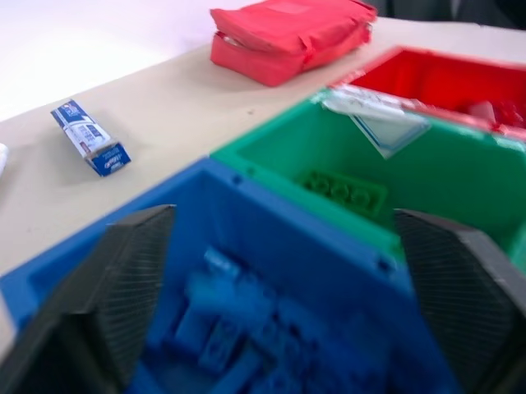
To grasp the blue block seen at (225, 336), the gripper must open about 15 mm.
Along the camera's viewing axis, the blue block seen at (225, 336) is 186 mm out.
